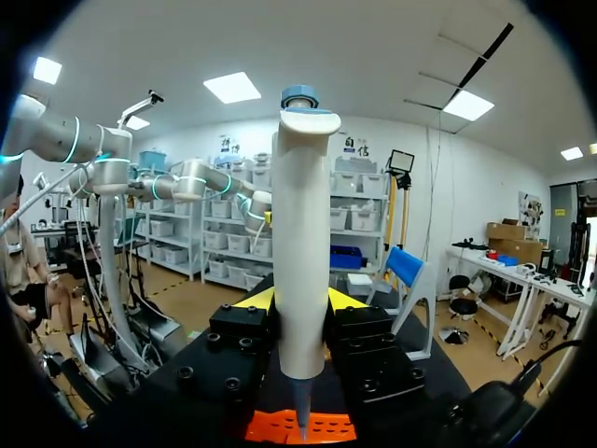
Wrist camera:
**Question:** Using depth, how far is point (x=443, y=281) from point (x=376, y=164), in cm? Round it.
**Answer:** About 209 cm apart.

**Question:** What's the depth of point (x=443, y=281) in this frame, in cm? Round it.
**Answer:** Roughly 236 cm.

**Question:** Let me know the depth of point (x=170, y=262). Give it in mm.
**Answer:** Depth: 2663 mm.

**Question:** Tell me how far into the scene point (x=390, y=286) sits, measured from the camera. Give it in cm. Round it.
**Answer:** Depth: 86 cm.

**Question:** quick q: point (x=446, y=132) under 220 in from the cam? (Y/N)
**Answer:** Y

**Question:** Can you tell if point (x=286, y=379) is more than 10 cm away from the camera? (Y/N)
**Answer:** Y

